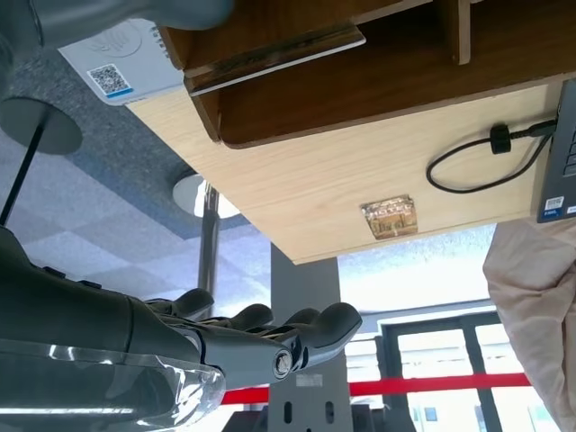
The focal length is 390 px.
What's the difference between how far the point at (132, 285) is and how far the point at (457, 28) is from the camera in m? Tell me briefly. -> By about 2.5 m.
What's the difference between how far the point at (70, 223) is and how far the point at (358, 191) is from the camera in m? Tell me briefly. -> By about 1.5 m.
What's the difference between how far the point at (105, 193) is and how far the point at (514, 100) is from the camera in m? Tell me briefly. -> By about 1.4 m.
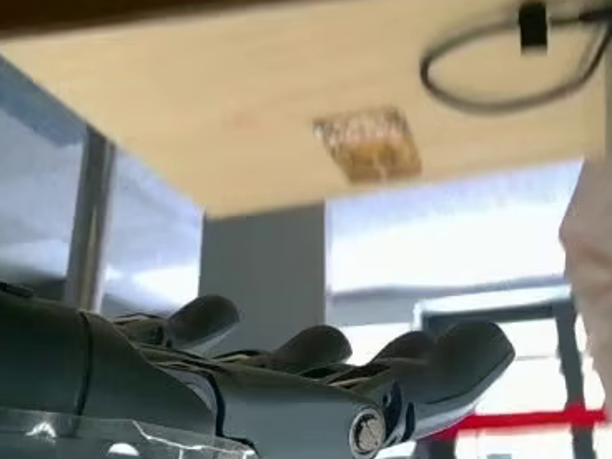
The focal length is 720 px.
What's the difference between how far the point at (163, 225) is and how far the point at (100, 195) is from the camera in m? Tell me briefly. -> By about 1.1 m.
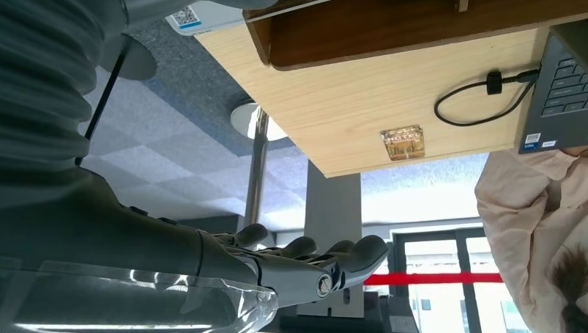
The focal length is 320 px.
What's the difference between how far the point at (387, 198) is and how far the point at (404, 91) is from the camera in m? Tell me briefly. -> By about 2.2 m.
